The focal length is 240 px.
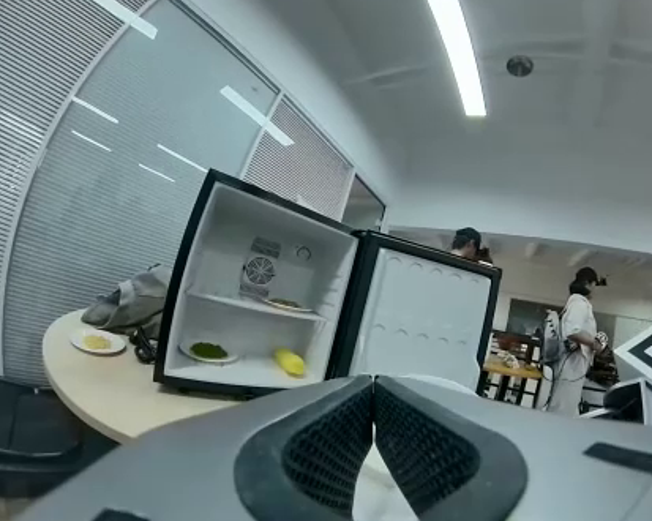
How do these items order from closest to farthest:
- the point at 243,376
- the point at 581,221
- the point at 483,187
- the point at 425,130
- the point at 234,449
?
the point at 234,449, the point at 243,376, the point at 581,221, the point at 483,187, the point at 425,130

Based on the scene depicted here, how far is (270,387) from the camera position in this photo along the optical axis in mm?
537

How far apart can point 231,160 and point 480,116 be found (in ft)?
6.94

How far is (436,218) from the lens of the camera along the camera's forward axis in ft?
8.97

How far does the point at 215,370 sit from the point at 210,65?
179.5cm

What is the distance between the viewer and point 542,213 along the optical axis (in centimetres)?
189.8

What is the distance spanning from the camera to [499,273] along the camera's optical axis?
22.33 inches

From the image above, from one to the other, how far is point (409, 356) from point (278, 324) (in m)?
0.41

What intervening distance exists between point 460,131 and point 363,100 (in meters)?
1.31

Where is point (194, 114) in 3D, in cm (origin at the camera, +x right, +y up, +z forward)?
(-84.8, 89.5, 130.0)

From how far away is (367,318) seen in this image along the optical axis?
57.5 cm

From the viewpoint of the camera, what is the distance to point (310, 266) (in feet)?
2.61

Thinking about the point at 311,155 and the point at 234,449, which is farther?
the point at 311,155

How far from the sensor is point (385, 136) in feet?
9.39

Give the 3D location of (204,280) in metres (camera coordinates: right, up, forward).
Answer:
(-0.346, -0.056, 0.659)

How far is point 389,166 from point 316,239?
2.73 metres

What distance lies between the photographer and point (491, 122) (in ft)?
7.15

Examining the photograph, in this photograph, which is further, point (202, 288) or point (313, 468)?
point (202, 288)

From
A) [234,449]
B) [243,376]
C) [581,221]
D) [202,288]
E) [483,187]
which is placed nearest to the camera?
[234,449]

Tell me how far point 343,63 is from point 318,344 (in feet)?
8.84

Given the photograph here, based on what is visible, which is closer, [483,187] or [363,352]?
[363,352]

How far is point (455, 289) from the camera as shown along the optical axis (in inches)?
22.57

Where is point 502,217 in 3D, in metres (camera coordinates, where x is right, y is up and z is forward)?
(1.963, 0.492, 2.194)
